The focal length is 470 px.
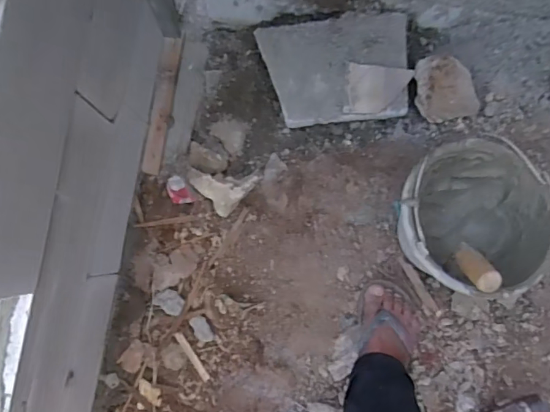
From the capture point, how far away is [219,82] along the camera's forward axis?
109.4 centimetres

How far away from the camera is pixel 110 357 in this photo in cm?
103.1

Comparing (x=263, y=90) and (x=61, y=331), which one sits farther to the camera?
(x=263, y=90)

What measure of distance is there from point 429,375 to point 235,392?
0.419m

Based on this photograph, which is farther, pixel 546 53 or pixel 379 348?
pixel 546 53

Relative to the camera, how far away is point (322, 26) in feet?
3.101

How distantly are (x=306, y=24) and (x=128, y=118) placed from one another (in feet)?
1.303

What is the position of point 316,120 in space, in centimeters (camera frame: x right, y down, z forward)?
(8.5, -17.4, 97.5)

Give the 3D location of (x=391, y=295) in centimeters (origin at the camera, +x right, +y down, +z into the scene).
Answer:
(20.3, 15.8, 81.2)

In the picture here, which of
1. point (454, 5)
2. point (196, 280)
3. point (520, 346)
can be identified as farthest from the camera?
point (196, 280)

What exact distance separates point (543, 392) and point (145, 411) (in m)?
0.799

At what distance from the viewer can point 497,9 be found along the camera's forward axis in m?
0.903

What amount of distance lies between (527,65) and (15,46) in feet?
2.823

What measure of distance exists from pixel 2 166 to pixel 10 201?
48mm

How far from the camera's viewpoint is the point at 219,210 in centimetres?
104.6

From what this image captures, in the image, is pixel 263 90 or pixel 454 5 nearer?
pixel 454 5

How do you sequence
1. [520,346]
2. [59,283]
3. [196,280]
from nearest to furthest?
[59,283]
[520,346]
[196,280]

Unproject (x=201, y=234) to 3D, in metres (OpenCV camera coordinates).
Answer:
(-0.169, 0.067, 1.066)

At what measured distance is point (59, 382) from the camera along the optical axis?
31.26 inches

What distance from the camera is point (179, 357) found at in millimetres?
1040

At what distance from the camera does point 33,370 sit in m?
0.687

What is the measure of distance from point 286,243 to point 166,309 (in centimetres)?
31.2

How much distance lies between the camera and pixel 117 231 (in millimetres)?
961
